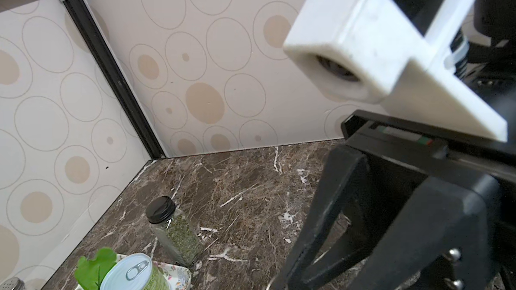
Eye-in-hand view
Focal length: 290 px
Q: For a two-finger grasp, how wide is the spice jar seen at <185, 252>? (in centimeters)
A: about 5.1 centimeters
